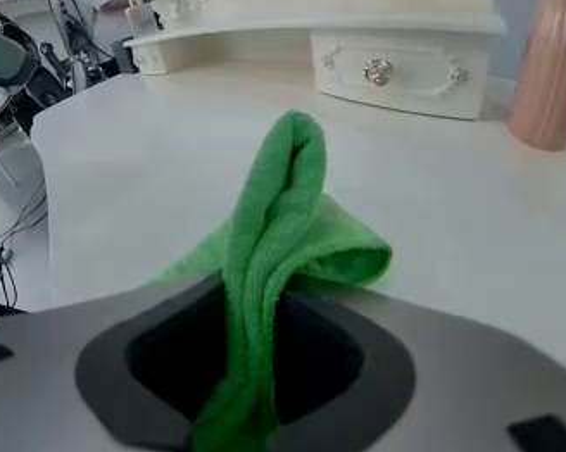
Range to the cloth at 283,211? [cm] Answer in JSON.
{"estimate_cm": 10.0}
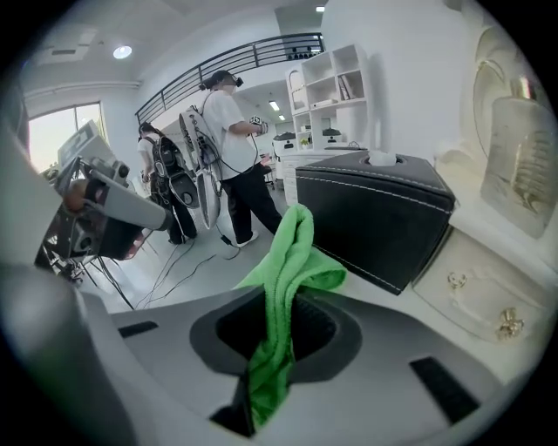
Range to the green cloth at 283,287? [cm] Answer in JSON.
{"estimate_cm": 8.6}
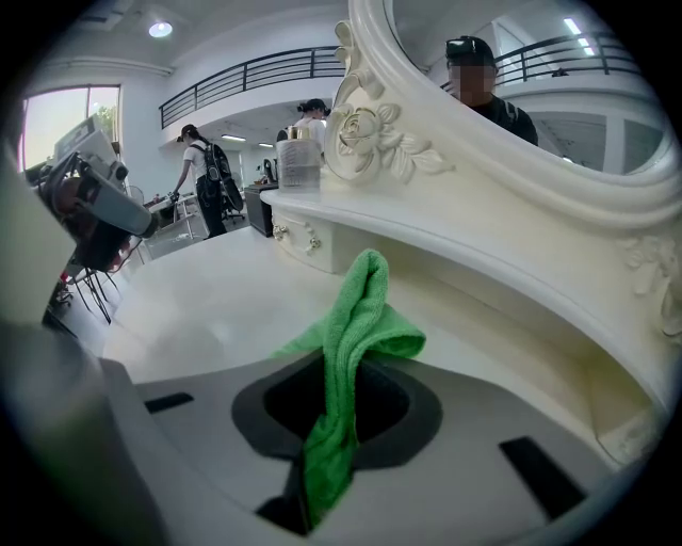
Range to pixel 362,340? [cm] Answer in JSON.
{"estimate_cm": 8.8}
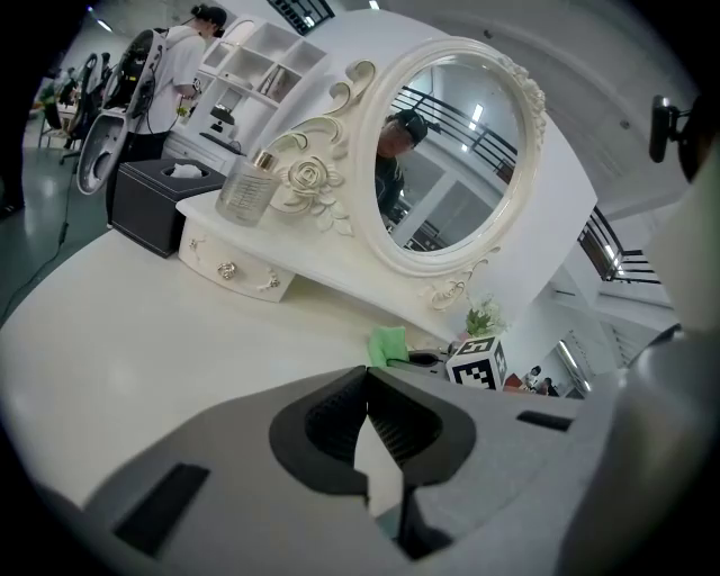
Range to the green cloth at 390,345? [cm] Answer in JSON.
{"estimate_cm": 31.3}
